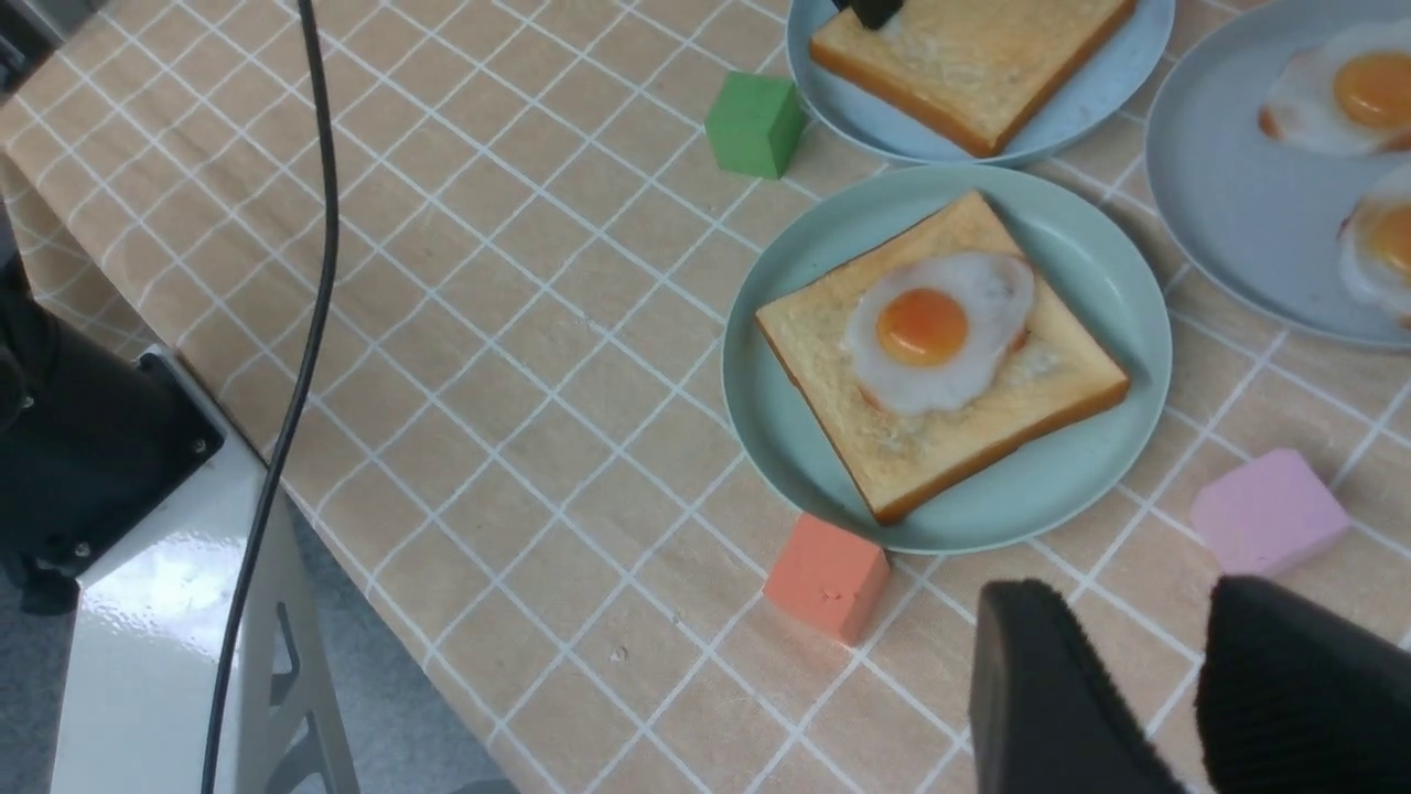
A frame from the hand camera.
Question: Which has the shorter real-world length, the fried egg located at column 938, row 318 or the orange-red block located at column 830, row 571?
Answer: the orange-red block

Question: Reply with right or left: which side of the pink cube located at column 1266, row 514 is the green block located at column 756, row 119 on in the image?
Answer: left

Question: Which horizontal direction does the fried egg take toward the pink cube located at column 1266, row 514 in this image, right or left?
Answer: right

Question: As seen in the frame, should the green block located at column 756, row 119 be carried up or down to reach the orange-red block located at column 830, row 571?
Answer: down

